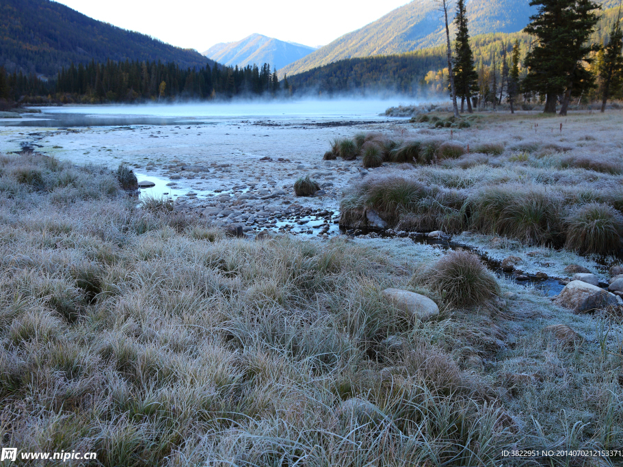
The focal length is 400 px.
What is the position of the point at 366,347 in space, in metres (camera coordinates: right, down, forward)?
(0.43, 0.89, 3.15)

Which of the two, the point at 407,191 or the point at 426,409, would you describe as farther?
the point at 407,191

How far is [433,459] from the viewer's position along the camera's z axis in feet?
6.31

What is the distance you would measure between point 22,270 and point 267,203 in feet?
19.9

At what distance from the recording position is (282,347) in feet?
9.73

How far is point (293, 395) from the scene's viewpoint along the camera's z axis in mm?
2295

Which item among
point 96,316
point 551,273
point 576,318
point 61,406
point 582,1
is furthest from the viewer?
point 582,1

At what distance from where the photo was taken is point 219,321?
326 cm

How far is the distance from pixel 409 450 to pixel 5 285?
11.6 ft

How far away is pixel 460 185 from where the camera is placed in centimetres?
865

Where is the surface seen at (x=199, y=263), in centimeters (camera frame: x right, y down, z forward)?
(-123, 33, 434)

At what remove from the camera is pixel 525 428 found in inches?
92.9

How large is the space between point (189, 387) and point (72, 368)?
2.55 ft

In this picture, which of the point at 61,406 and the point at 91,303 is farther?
the point at 91,303

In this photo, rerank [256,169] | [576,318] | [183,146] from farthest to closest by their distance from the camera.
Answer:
[183,146] > [256,169] > [576,318]

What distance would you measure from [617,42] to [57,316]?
5359 centimetres

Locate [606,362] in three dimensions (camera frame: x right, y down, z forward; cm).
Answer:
(212, 92, 292)

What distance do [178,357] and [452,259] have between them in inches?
124

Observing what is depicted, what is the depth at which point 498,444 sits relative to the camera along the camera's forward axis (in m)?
2.11

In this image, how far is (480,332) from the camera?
11.4 ft

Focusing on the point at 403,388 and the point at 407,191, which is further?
the point at 407,191

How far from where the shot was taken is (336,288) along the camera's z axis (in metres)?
4.07

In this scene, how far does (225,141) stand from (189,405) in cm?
2213
